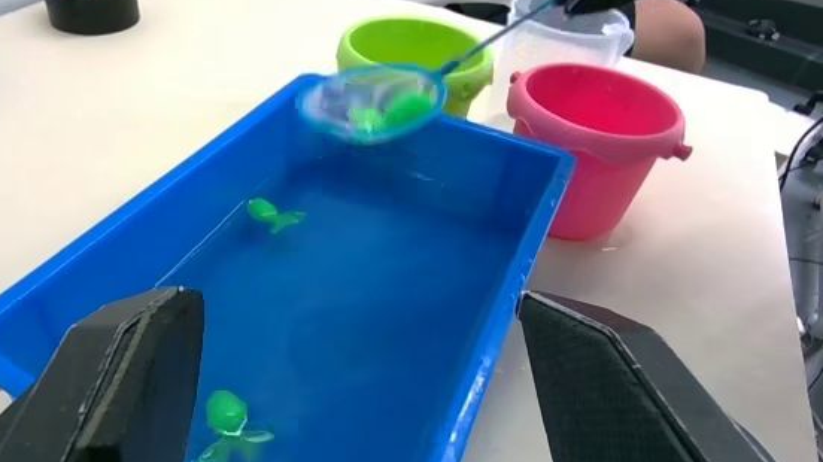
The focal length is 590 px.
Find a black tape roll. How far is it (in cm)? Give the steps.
Pixel: (93, 0)
Endpoints: (45, 2), (136, 2)
Size in pixels = 136 - 45 = 91 px
Real size ≈ 8.6 cm
Depth = focal length × real size / size in pixels = 590 × 8.6 / 91 = 55.8 cm
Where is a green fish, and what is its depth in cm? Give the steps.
Pixel: (261, 209)
Endpoints: (246, 209), (293, 224)
Size in pixels = √((293 - 246)² + (224 - 209)²) = 49 px
Real size ≈ 3.0 cm
Depth = focal length × real size / size in pixels = 590 × 3.0 / 49 = 36.1 cm
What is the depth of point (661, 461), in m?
0.061
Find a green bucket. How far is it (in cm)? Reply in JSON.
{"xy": [394, 40], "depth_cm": 42.2}
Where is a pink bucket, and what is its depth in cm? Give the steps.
Pixel: (600, 96)
Endpoints: (577, 64), (627, 206)
Size in pixels = √((627 - 577)² + (206 - 64)²) = 151 px
Real size ≈ 9.8 cm
Depth = focal length × real size / size in pixels = 590 × 9.8 / 151 = 38.3 cm
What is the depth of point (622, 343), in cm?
7.1
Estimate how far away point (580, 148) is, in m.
0.334
